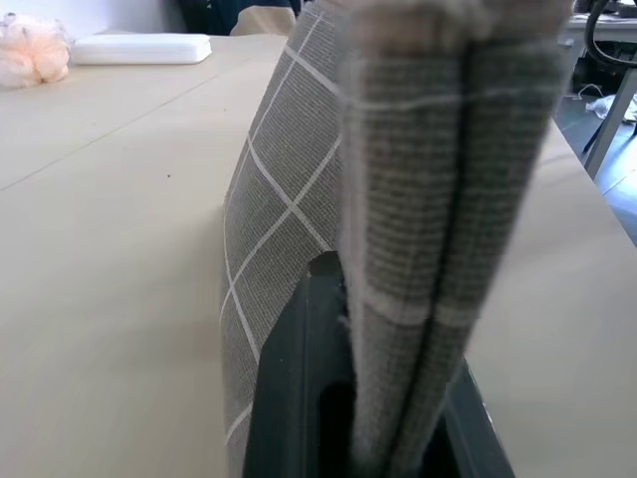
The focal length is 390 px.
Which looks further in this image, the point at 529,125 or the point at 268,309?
the point at 268,309

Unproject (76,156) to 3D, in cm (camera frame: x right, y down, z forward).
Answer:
(-20.0, -6.9, 31.6)

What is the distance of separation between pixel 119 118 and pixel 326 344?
40.4cm

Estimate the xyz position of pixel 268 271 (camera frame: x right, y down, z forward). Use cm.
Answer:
(-1.5, 0.9, 11.3)

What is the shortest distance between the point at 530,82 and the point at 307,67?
8.8 centimetres

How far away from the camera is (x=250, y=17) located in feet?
2.99

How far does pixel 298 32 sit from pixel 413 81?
0.11 meters

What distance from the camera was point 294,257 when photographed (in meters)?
0.11

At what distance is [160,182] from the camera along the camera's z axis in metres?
0.28

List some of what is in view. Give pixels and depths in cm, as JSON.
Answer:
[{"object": "folded fabric", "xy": [397, 200], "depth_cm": 5.3}]

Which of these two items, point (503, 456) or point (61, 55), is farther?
point (61, 55)

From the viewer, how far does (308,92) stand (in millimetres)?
119

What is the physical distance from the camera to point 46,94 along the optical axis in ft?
1.50

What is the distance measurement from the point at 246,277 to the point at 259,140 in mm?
51

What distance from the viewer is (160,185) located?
10.68 inches

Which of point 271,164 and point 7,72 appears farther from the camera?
point 7,72

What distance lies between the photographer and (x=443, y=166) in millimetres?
51

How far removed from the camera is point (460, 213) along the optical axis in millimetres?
53
